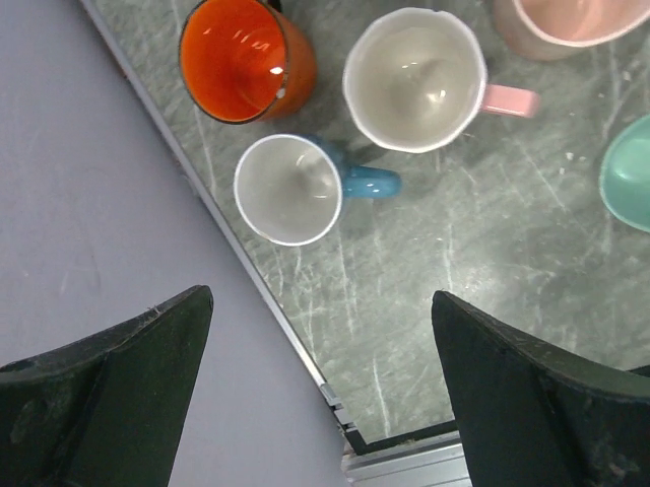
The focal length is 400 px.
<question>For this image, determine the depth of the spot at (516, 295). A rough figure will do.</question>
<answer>around 37 centimetres</answer>
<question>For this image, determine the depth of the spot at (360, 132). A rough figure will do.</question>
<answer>around 36 centimetres</answer>
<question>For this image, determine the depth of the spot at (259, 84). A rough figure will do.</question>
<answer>around 37 centimetres</answer>
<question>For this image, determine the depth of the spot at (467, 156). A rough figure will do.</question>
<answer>around 35 centimetres</answer>
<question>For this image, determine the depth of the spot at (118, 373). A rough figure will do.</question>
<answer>around 8 centimetres</answer>
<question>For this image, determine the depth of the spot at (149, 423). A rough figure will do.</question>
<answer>around 10 centimetres</answer>
